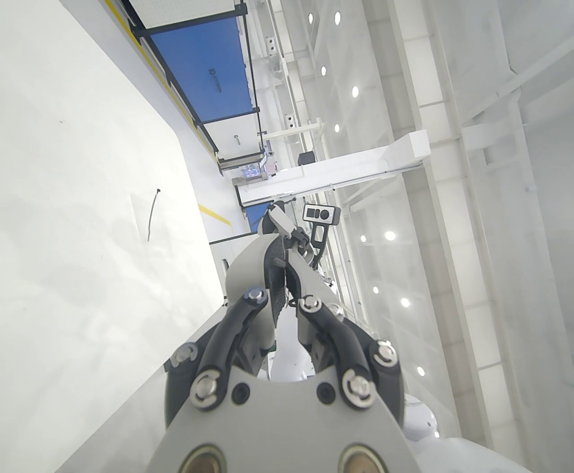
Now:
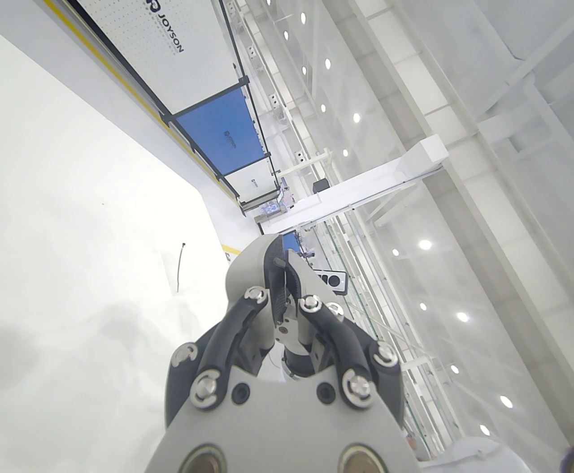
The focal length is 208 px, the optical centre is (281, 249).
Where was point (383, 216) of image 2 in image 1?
[359, 202]
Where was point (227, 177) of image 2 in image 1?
[206, 126]
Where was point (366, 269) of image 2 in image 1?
[334, 250]
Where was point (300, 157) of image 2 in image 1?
[290, 122]
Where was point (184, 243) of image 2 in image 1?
[158, 190]
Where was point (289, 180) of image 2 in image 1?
[274, 145]
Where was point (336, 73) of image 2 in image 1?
[344, 33]
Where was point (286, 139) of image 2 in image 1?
[278, 97]
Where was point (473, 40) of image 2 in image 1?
[483, 41]
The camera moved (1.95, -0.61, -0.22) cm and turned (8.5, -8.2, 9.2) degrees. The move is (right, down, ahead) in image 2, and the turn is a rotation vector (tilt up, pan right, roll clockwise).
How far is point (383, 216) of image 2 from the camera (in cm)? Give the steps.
In image 1: (359, 202)
Lens distortion: small
Corrected for the turn = (359, 202) rotated by (-8.5, 8.2, -9.2) degrees = (386, 217)
Parallax in x = 386 - 383 = 3 px, too small to triangulate
Depth by eye ≈ 403.0 cm
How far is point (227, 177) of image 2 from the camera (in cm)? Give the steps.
In image 1: (206, 126)
Lens distortion: small
Corrected for the turn = (206, 126) rotated by (-8.5, 8.2, -9.2) degrees = (228, 178)
Parallax in x = 228 - 227 = 1 px, too small to triangulate
Depth by eye ≈ 322.9 cm
